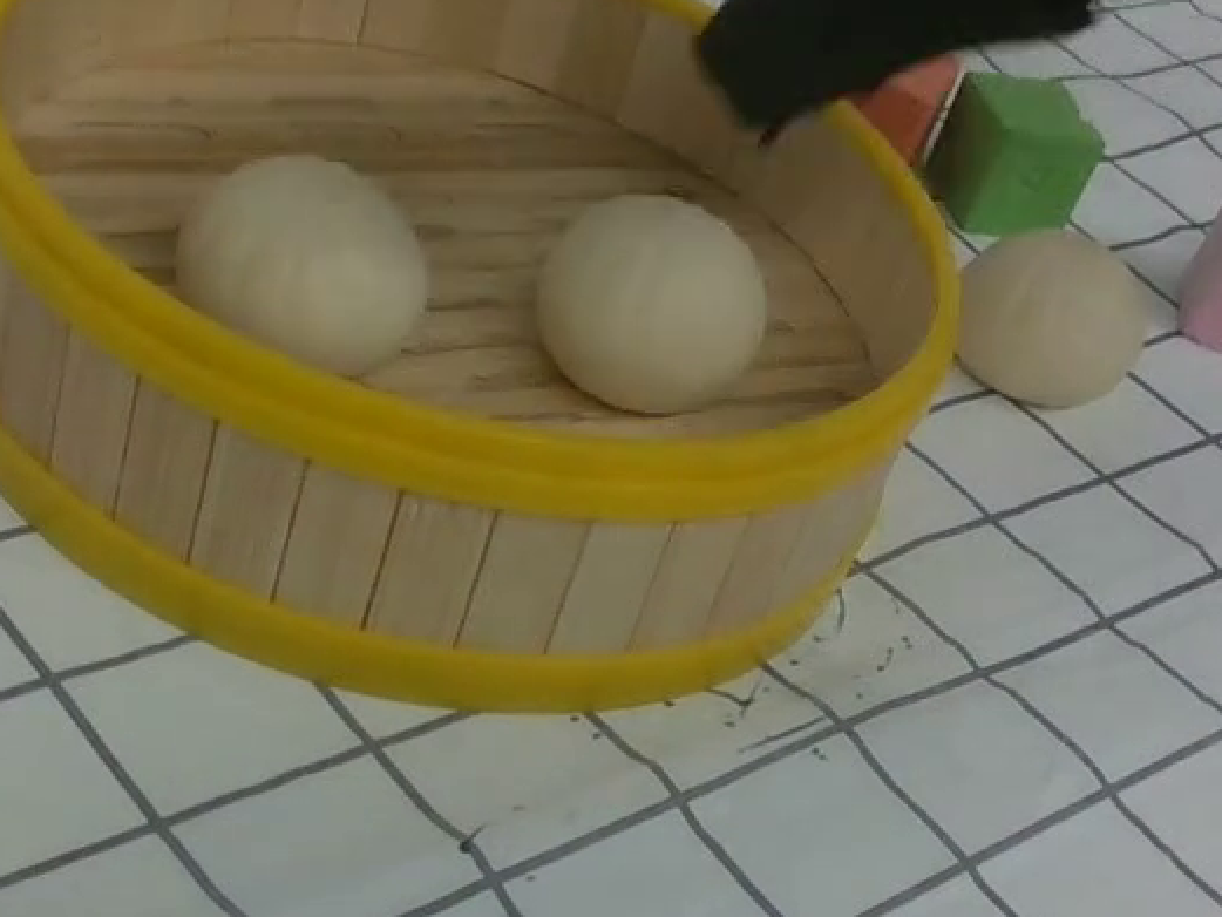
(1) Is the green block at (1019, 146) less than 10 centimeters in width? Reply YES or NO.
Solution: YES.
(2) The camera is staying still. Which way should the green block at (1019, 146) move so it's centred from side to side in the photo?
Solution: Left.
